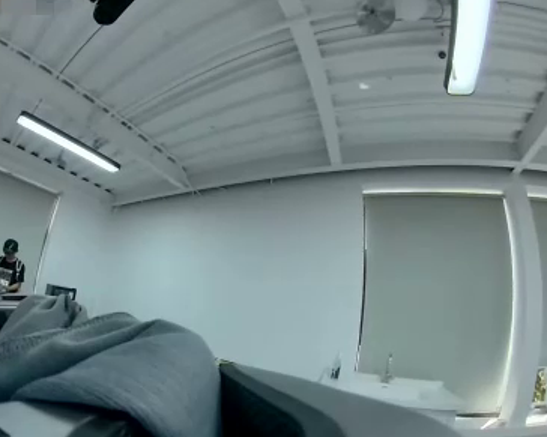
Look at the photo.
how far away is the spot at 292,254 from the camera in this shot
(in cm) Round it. Maybe 229 cm.
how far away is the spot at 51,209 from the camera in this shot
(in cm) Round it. Maybe 257 cm.
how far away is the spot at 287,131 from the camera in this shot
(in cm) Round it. Maybe 220 cm.
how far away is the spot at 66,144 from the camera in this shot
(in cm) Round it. Maybe 158 cm.
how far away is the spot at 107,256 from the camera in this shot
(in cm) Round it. Maybe 330 cm.
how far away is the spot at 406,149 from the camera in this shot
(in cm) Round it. Maybe 215 cm.
